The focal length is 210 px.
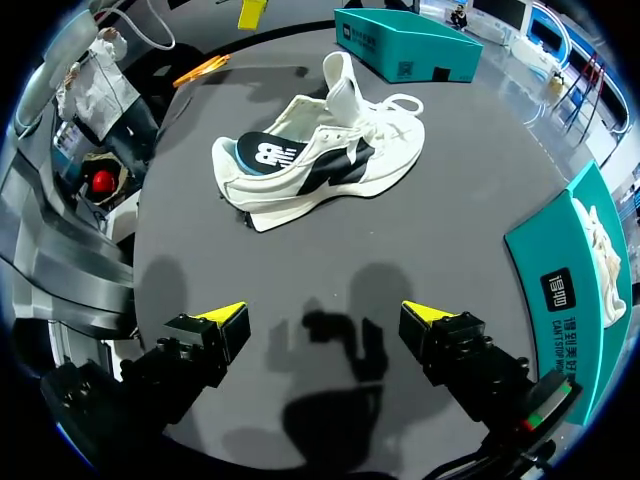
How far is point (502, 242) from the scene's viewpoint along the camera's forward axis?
232 mm

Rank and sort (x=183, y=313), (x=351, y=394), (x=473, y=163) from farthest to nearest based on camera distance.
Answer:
(x=473, y=163), (x=183, y=313), (x=351, y=394)

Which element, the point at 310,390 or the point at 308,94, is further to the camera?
the point at 308,94

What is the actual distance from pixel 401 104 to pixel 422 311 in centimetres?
41.0

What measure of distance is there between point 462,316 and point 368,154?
0.207 m

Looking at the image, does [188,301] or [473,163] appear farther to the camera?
[473,163]

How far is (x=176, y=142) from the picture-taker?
387mm

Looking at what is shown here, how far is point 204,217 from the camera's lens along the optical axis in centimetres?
29.4

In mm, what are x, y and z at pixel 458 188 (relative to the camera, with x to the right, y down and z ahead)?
(203, -63, 272)

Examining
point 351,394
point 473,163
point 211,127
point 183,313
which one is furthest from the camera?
point 211,127

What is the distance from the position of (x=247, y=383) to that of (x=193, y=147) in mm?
443

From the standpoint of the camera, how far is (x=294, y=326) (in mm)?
226

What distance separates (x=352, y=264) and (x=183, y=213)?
0.936 feet

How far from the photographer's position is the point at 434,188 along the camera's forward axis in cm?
27.5

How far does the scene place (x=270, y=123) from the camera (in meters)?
0.359

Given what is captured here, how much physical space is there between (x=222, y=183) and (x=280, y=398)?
257 millimetres

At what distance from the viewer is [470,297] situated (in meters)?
0.213

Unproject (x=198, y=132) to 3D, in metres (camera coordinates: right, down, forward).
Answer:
(-0.287, -0.223, 0.386)

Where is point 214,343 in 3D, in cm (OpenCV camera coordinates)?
(-4.3, 4.4, 6.6)

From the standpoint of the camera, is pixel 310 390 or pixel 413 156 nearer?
pixel 310 390

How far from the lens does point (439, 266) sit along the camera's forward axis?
0.234m

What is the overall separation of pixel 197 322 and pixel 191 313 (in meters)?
0.232

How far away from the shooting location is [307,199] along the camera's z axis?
25.8 cm
